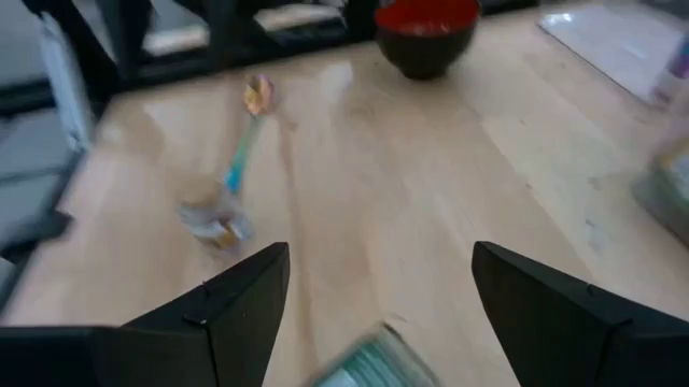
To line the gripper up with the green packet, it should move 0.6 cm to the right and 7.9 cm down.
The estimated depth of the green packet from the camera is 16.7 cm.
